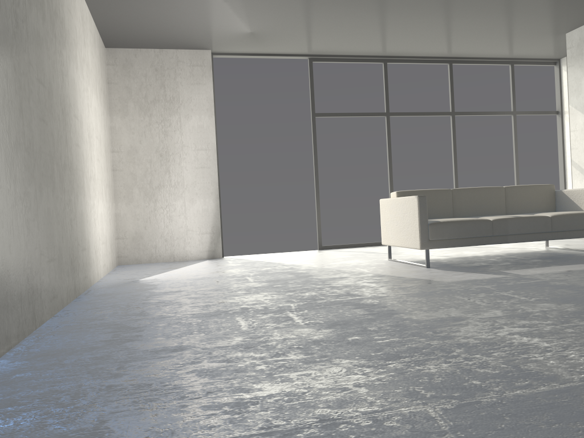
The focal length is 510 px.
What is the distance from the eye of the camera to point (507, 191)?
194 inches

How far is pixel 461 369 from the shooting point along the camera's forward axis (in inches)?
61.3

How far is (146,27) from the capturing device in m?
5.24

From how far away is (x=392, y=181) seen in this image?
6.74m

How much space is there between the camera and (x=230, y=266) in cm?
510

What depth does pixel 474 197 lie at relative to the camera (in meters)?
4.83

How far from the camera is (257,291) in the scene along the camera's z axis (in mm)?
3347

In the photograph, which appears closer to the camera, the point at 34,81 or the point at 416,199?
the point at 34,81

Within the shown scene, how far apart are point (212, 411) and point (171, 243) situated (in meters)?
4.79

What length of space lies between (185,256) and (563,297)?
4.31 metres

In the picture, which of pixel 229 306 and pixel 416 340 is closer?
pixel 416 340

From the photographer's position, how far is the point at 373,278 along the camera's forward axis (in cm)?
368

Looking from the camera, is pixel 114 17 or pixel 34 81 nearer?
pixel 34 81

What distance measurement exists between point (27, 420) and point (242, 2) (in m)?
4.28

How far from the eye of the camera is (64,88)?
3.46 metres

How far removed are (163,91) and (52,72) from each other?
9.44 feet

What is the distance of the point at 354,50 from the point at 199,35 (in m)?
1.98

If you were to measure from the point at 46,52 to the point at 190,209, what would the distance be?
10.3 feet

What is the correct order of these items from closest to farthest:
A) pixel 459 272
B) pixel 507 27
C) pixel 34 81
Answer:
pixel 34 81
pixel 459 272
pixel 507 27

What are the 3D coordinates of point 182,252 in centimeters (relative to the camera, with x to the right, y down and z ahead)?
(-129, 39, 599)

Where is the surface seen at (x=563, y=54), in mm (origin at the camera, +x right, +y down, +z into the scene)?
(3765, -2284, 7022)

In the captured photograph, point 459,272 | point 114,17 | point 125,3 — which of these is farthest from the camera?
point 114,17

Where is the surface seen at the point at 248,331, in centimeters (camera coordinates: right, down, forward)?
(-19, 49, 221)
